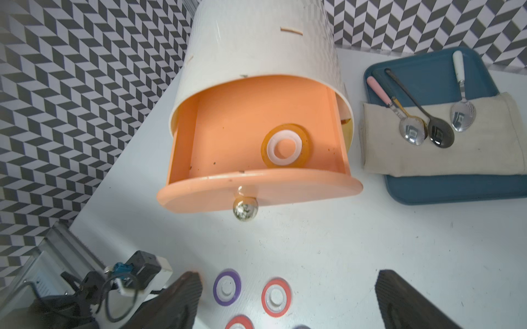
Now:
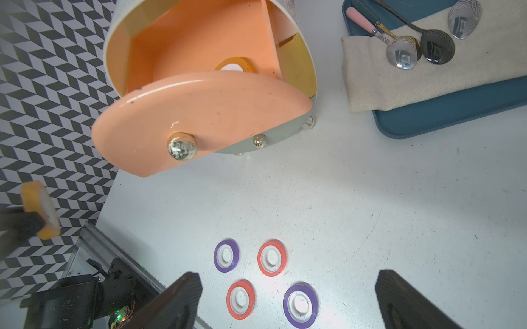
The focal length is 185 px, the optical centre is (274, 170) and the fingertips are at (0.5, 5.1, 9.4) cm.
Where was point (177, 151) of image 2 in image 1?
[241, 212]
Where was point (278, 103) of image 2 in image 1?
[343, 191]
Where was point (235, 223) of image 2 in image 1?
[240, 255]
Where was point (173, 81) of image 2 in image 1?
[274, 172]
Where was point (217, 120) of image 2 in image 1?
[286, 193]
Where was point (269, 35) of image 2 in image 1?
[336, 121]
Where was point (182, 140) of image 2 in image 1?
[248, 203]
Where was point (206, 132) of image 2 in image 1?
[269, 197]
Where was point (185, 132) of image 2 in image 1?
[252, 196]
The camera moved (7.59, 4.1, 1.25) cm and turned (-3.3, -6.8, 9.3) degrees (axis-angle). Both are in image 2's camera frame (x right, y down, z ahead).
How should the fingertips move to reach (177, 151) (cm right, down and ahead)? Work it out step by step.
Same point in image 1: (241, 212)
Lens distortion: small
Without the rotation = (241, 212) rotated by (3.3, 6.8, -9.3) degrees = (270, 203)
Parallax in x = 270 - 177 = 93 px
Pixels from centre = 270 - 274 = -4 px
Depth = (focal length × move right - pixels from centre × move ahead) / parallax = (185 × 7.59 - (-4) × 1.25) / 93 = (1404.15 - (-5)) / 93 = 1409.15 / 93 = 15.2 cm
Right of the camera = (x - centre x) × depth / focal length = (177 - 274) × 15.2 / 185 = -8.0 cm
Down from the camera = (y - centre y) × depth / focal length = (151 - 170) × 15.2 / 185 = -1.6 cm
Offset = (right, down, depth) - fingertips = (-8.0, -1.6, 15.2) - (0.5, 5.1, 9.4) = (-8.5, -6.7, 5.8) cm
Would closing now pinch that exact spot? no
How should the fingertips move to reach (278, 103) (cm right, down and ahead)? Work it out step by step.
Same point in image 1: (343, 191)
Lens distortion: small
Without the rotation = (343, 191) rotated by (3.3, 6.8, -9.3) degrees = (371, 167)
Parallax in x = 371 - 278 = 93 px
Pixels from centre = 371 - 274 = 97 px
Depth = (focal length × move right - pixels from centre × move ahead) / parallax = (185 × 7.59 - 97 × 1.25) / 93 = (1404.15 - 121.25) / 93 = 1282.9 / 93 = 13.8 cm
Right of the camera ≈ 0.3 cm
Down from the camera ≈ -4.7 cm
Offset = (right, down, depth) - fingertips = (0.3, -4.7, 13.8) - (0.5, 5.1, 9.4) = (-0.2, -9.8, 4.4) cm
Would closing now pinch that exact spot? no
